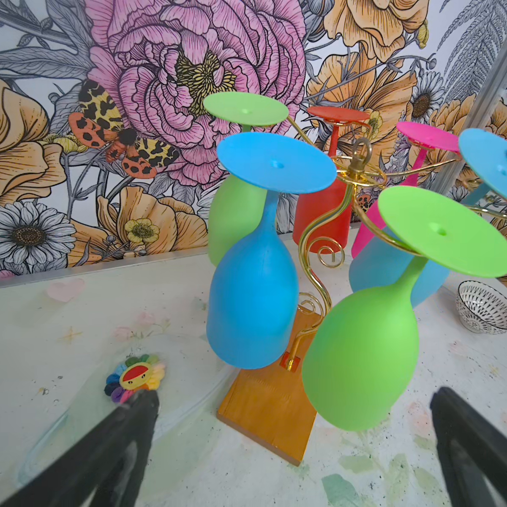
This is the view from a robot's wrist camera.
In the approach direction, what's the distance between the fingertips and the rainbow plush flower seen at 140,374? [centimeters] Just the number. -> 21.3
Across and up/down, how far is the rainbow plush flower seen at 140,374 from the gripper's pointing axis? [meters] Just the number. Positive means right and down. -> -0.205, 0.232
